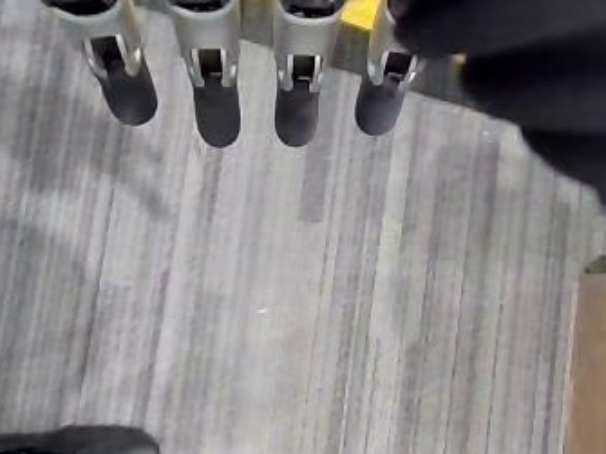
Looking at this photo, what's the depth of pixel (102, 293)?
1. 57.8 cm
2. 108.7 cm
1
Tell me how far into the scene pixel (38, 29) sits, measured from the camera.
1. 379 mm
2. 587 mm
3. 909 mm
2
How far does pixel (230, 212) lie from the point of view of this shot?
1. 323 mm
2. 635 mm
2
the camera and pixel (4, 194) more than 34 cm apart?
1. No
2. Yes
2
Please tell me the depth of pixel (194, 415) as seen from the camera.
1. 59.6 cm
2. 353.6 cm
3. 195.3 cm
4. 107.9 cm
1
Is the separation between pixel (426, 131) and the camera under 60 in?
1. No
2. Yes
2
